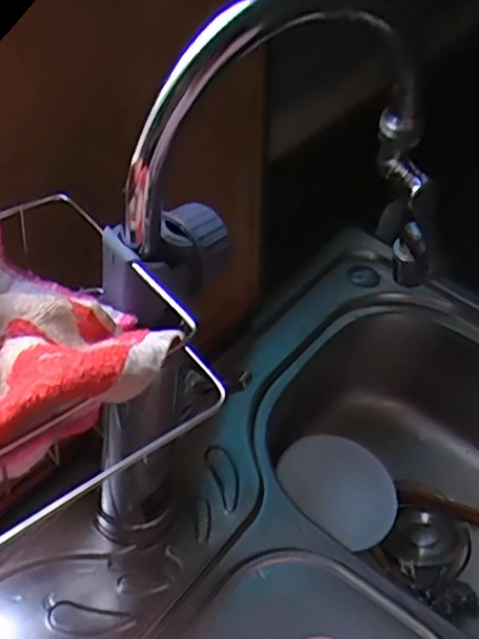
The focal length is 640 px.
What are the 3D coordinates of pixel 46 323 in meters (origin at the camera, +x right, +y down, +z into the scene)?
(-0.075, 0.002, 0.252)

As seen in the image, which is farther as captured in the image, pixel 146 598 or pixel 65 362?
pixel 146 598

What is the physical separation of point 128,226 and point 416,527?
506mm

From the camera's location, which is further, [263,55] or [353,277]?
[353,277]

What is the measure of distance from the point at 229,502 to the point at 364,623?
0.419 feet

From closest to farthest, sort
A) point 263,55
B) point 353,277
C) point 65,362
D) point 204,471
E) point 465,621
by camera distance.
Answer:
point 65,362 → point 263,55 → point 204,471 → point 465,621 → point 353,277

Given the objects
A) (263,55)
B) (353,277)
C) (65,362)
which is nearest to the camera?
(65,362)

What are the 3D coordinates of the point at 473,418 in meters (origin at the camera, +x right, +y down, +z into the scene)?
(0.247, 0.104, 0.672)

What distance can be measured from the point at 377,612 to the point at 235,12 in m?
0.389

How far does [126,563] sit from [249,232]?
266 millimetres

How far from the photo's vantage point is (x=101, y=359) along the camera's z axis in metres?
0.215

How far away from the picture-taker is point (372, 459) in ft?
2.065

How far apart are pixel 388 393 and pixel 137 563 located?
1.146ft

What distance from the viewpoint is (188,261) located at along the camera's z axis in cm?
30.5

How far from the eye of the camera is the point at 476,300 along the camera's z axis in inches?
25.67

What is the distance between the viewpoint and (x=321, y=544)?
479 mm

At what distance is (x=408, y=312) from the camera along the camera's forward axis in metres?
0.662

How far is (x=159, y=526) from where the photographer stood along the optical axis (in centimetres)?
45.3

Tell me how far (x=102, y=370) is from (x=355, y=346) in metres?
0.474

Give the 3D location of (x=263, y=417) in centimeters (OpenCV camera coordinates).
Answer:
(2.1, 8.5, 55.3)

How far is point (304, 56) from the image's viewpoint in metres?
0.504

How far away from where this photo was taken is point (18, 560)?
43.3 centimetres
